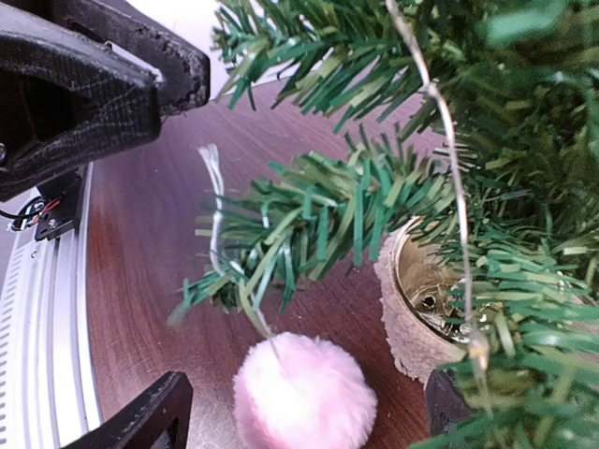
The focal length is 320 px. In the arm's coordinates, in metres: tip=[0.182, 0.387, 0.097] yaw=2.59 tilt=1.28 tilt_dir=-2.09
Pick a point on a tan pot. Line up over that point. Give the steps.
Tan pot: at (410, 273)
Going straight down, the gripper lands at: (327, 438)
Gap right in the picture ~ 0.057 m
Gap up in the picture ~ 0.087 m
Picture right, in the arm's axes = (cos(yaw), sin(yaw)) = (cos(2.59), sin(2.59)) = (-0.852, 0.524)
Picture up, in the arm's axes = (-sin(yaw), cos(yaw)) = (-0.524, -0.852)
Move = gap right * picture right + gap up * picture up = 0.057 * (-0.852, 0.524) + 0.087 * (-0.524, -0.852) = (-0.094, -0.044) m
Goal = tip + move = (0.182, 0.387) + (-0.094, -0.044) = (0.088, 0.343) m
Length of the move = sqrt((-0.094)**2 + (-0.044)**2) = 0.104 m
Already lined up (within 0.02 m)? 0.104 >= 0.02, so no
